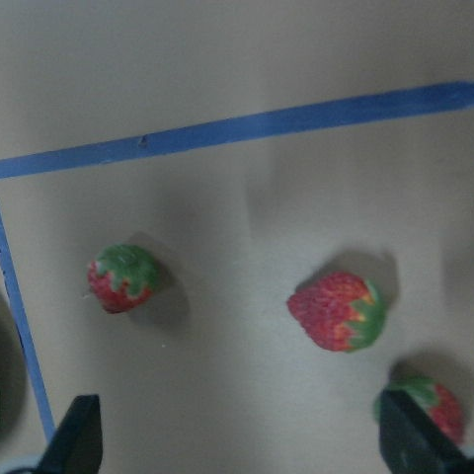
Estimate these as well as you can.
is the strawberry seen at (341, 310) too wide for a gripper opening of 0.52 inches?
yes
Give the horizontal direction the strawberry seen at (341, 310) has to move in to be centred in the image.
left
